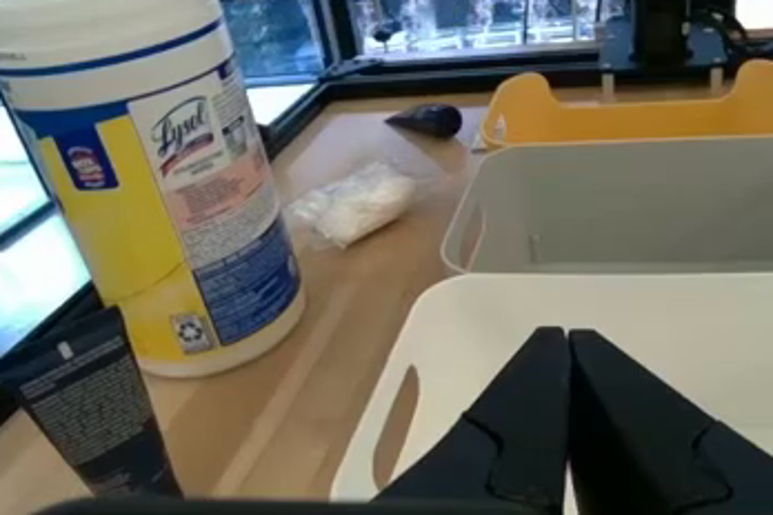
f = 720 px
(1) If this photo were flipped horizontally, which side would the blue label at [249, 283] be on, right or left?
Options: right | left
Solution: right
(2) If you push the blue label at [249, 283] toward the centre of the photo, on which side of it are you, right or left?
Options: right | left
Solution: left
